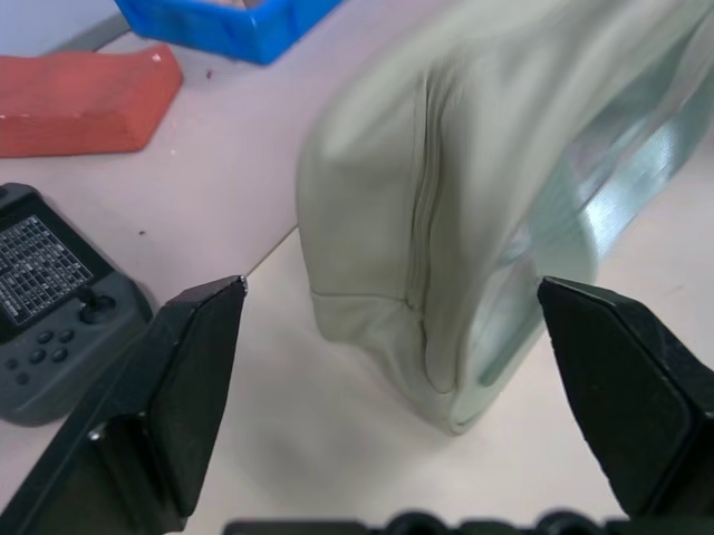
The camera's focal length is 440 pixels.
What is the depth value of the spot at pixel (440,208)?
12.7 cm
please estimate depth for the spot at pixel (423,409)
22.1 cm
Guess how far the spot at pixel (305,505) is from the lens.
20.4 cm
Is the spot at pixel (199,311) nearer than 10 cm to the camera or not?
yes
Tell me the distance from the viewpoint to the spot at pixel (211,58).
46.5 cm
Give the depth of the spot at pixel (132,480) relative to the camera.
6.1 cm
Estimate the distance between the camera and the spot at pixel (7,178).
39.2 cm
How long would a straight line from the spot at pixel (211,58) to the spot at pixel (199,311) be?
47.0 cm
